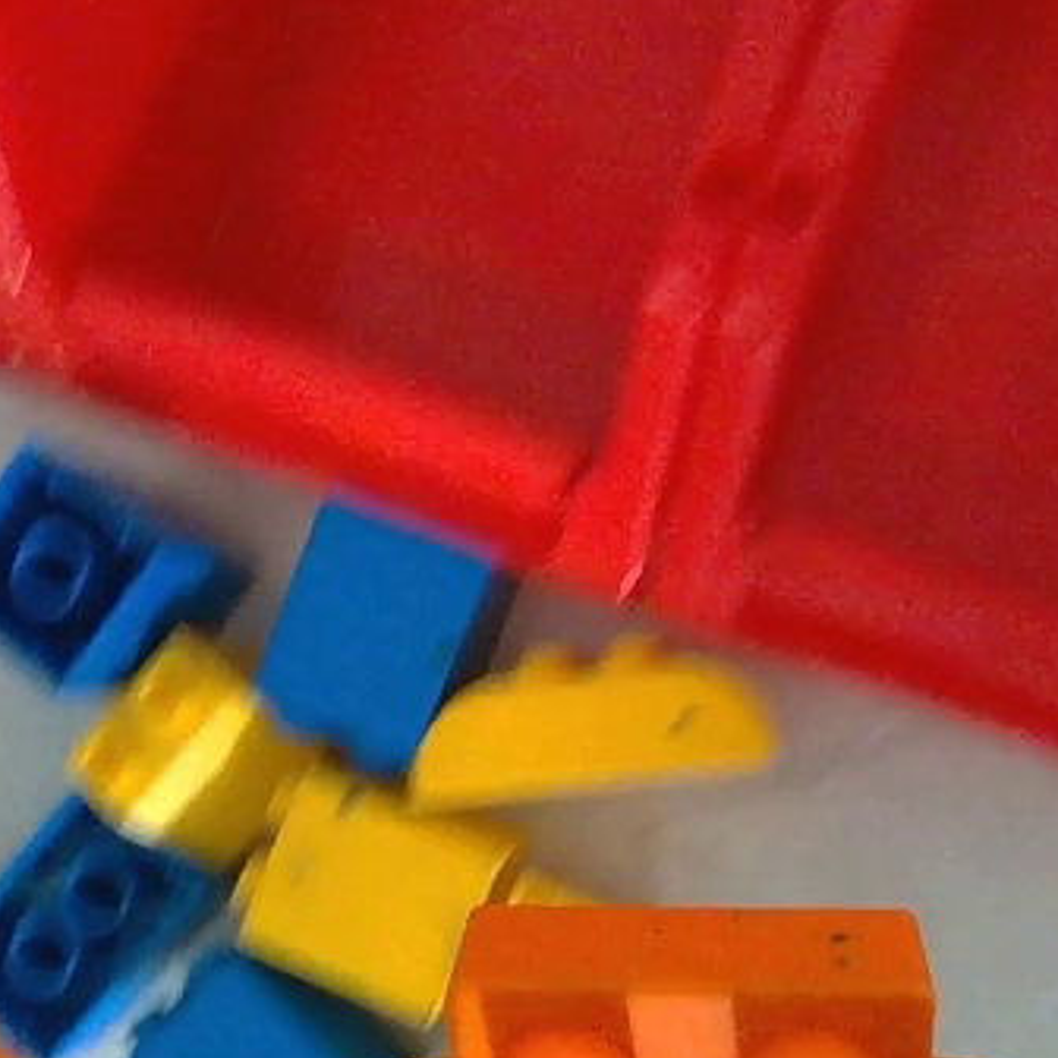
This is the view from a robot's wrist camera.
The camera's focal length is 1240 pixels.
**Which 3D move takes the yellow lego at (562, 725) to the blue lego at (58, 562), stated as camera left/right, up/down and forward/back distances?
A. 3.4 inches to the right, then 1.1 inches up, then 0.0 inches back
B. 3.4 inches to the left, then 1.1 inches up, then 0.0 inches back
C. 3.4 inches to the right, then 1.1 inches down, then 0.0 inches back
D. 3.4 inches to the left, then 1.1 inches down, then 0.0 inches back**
B

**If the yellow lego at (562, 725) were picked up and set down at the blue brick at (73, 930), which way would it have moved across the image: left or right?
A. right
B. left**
B

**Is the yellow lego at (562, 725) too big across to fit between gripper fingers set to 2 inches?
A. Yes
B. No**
B

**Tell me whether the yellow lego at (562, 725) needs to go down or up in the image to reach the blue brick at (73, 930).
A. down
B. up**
A

